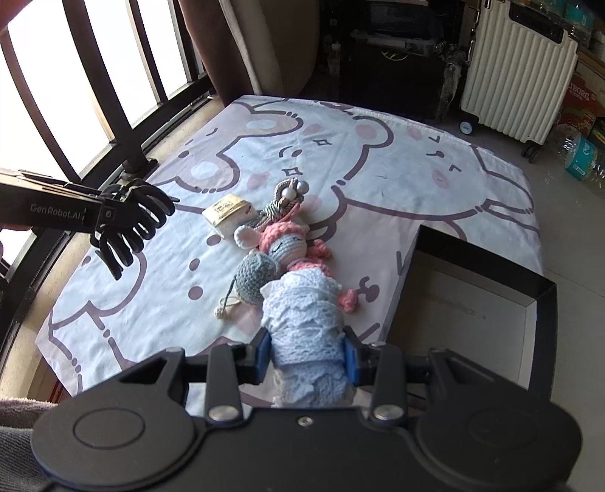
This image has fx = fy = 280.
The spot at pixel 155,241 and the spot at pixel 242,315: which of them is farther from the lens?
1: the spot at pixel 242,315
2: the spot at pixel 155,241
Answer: 2
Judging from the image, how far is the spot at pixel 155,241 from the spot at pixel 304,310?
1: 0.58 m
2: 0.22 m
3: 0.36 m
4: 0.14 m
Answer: 3
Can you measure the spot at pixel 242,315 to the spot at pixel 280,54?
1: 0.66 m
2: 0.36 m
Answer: 1
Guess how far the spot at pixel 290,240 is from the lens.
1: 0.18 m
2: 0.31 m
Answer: 2
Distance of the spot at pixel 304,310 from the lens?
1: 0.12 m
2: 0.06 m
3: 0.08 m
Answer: 1
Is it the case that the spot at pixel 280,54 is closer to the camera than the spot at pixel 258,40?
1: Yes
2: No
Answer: 2
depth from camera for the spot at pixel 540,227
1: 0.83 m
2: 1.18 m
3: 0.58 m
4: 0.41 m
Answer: 3
